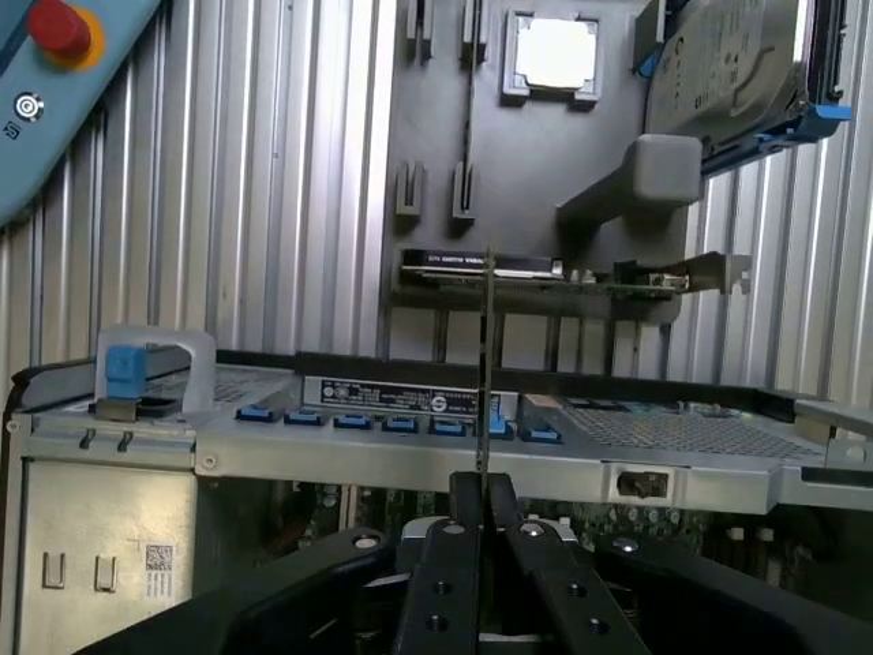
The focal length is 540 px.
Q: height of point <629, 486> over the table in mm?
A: ~169 millimetres.
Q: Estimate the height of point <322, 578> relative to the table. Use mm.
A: ~283 millimetres.
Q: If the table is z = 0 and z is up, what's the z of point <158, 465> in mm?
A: ~165 millimetres.
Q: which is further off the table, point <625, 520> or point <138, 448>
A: Point <138, 448>.
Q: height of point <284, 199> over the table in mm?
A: ~0 millimetres.
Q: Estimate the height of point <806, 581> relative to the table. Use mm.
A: ~49 millimetres.
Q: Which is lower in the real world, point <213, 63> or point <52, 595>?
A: Point <213, 63>.
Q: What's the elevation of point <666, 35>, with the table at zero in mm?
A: ~37 millimetres.
